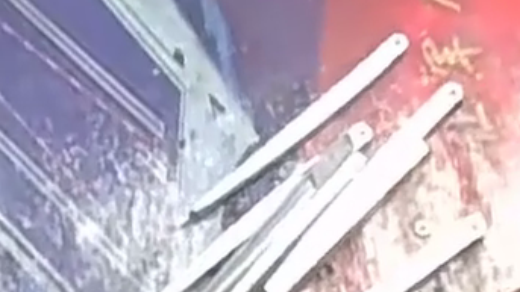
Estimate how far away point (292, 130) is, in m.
0.320
